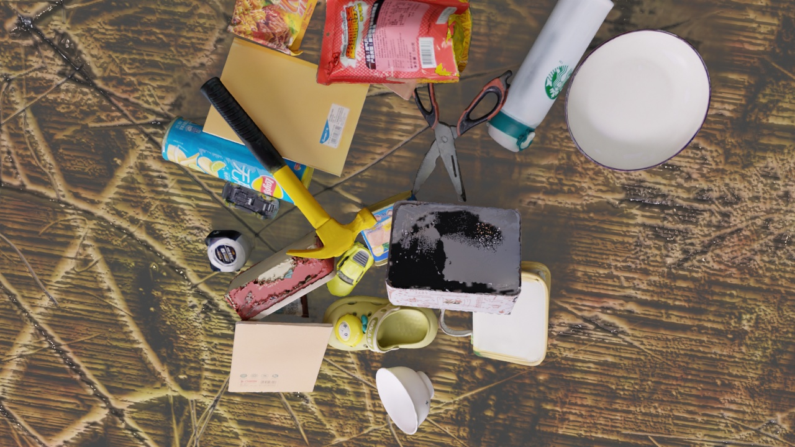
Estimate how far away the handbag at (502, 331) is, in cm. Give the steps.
Endpoints: (439, 314), (548, 314)
Physical span ≈ 17.5 cm
Span in pixels = 548 - 439 = 109 px
Focal length ≈ 570 px
Depth = focal length * physical span / span in pixels = 570 * 17.5 / 109 = 91.5 cm
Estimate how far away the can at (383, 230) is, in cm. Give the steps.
Endpoints: (408, 190), (374, 265)
Physical span ≈ 12.5 cm
Span in pixels = sqrt((408 - 374)^2 + (265 - 190)^2) = 82 px
Depth = focal length * physical span / span in pixels = 570 * 12.5 / 82 = 86.9 cm
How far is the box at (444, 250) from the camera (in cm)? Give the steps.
Endpoints: (388, 257), (520, 257)
Physical span ≈ 18.9 cm
Span in pixels = 520 - 388 = 132 px
Depth = focal length * physical span / span in pixels = 570 * 18.9 / 132 = 81.6 cm
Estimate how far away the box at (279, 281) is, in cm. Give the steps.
Endpoints: (236, 313), (333, 258)
Physical span ≈ 17.3 cm
Span in pixels = sqrt((333 - 236)^2 + (313 - 258)^2) = 112 px
Depth = focal length * physical span / span in pixels = 570 * 17.3 / 112 = 88.0 cm
